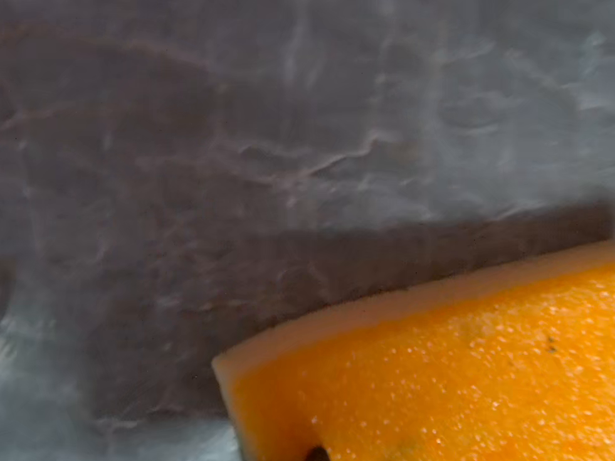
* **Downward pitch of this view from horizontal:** 72 degrees
